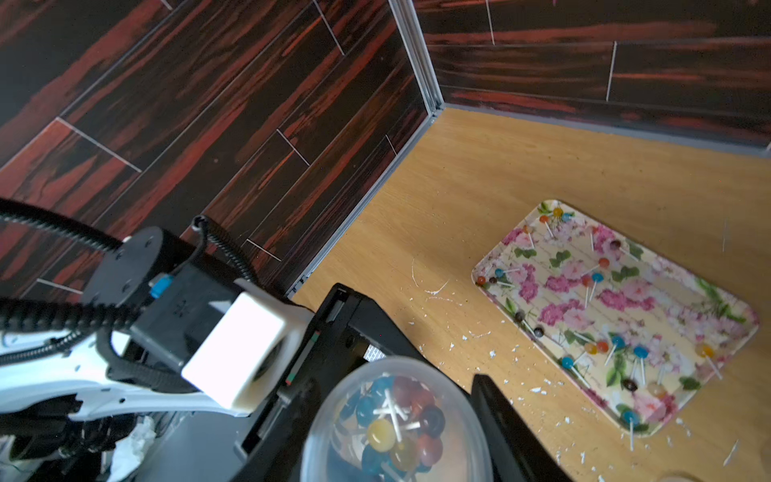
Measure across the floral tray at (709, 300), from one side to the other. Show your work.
True span ≈ 21.7 cm
Edges: (556, 365), (661, 255)
Apparent span = √((661 - 556)² + (365 - 255)²) = 152 px
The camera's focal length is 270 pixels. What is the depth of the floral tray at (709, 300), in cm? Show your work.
Distance = focal length × true span / apparent span = 270 × 21.7 / 152 = 38.5 cm
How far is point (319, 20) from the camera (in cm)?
57.2
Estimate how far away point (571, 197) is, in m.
0.51
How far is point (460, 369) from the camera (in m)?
0.45
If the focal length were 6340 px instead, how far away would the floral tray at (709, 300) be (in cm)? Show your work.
Distance = focal length × true span / apparent span = 6340 × 21.7 / 152 = 905.1 cm
